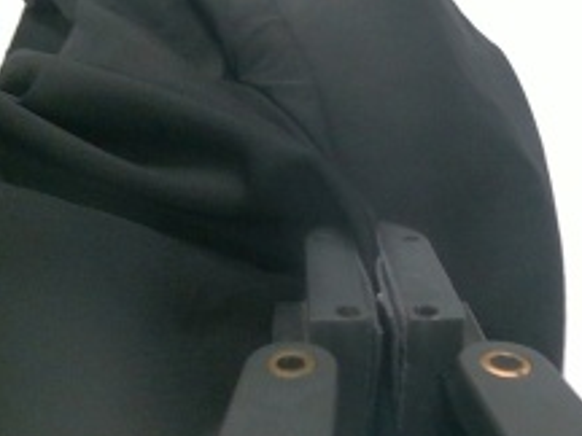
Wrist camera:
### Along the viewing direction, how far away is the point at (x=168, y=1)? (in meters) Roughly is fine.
About 0.21 m

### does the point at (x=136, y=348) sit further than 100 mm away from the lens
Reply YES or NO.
YES

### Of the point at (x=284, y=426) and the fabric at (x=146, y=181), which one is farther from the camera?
The fabric at (x=146, y=181)

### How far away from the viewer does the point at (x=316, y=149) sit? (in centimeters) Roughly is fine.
About 16 cm

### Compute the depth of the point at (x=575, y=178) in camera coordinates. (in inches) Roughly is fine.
About 8 in

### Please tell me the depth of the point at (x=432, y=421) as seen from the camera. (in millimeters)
About 82 mm

